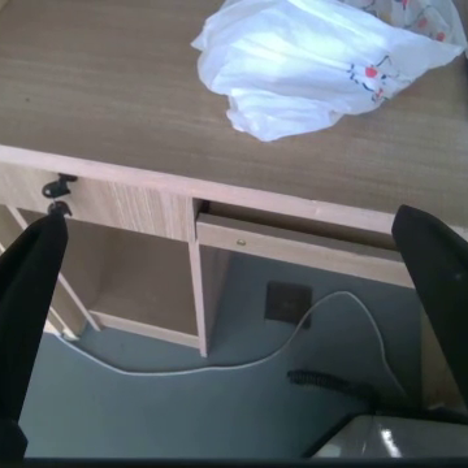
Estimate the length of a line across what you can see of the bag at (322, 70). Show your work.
Physical size ≈ 22.3 cm
Edge pixels: (198, 70), (428, 70)
Apparent size = 428 - 198 = 230 px
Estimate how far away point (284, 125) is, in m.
0.357
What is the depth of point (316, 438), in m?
0.944
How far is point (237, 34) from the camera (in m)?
0.369
